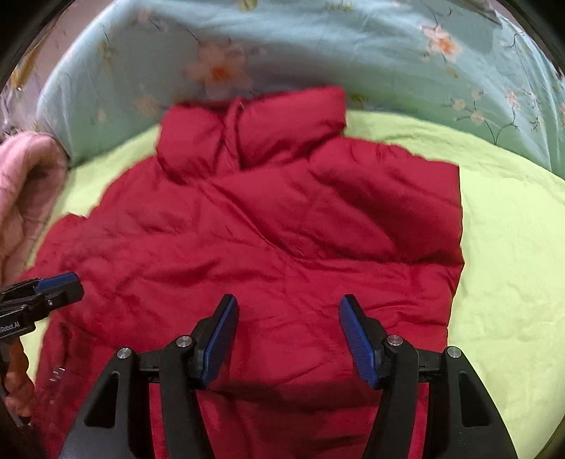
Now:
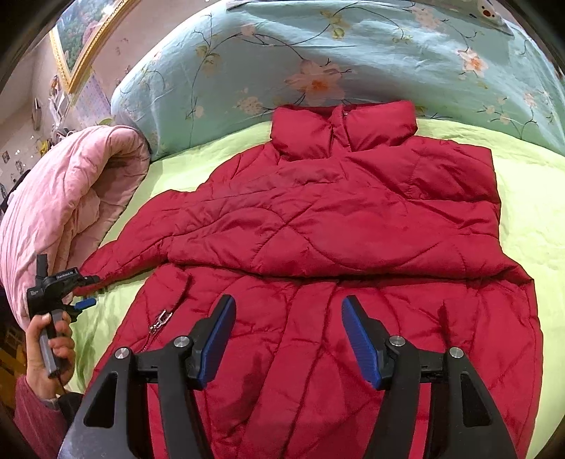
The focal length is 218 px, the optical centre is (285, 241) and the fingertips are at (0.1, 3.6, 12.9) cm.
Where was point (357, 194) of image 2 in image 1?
[199, 259]
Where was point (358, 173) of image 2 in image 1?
[218, 215]
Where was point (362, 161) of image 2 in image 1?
[231, 193]
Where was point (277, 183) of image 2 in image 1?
[124, 228]
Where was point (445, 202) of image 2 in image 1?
[360, 265]
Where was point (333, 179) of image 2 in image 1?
[179, 227]
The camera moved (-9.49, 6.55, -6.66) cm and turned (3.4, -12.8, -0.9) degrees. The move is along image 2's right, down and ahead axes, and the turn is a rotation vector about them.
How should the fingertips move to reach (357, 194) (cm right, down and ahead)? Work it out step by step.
Match in image 1: (199, 259)
Lens distortion: small
Corrected for the turn = (199, 259) rotated by (-3.4, 12.8, 0.9) degrees = (251, 270)
Parallax in x = 251 − 357 = -106 px
Pixels from centre = 251 − 285 = -34 px
Depth = (focal length × move right − pixels from centre × move ahead) / parallax = (218 × (-9.49) − (-34) × (-6.66)) / (-106) = (-2068.82 − 226.44) / (-106) = -2295.26 / (-106) = 21.7 cm
Right of the camera ≈ 7.6 cm
Down from the camera ≈ -4.9 cm
From the fingertips = (right, down, depth) − fingertips = (7.6, -4.9, 21.7) − (0.1, 3.6, 12.9) = (7.5, -8.5, 8.8) cm
Between the fingers? no
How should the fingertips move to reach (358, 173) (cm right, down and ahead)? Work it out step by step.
Match in image 1: (218, 215)
Lens distortion: too large to triangulate
Depth ≈ 22.6 cm
Right of the camera ≈ 8.1 cm
Down from the camera ≈ -7.7 cm
From the fingertips = (right, down, depth) − fingertips = (8.1, -7.7, 22.6) − (0.1, 3.6, 12.9) = (8.0, -11.3, 9.7) cm
Between the fingers? no
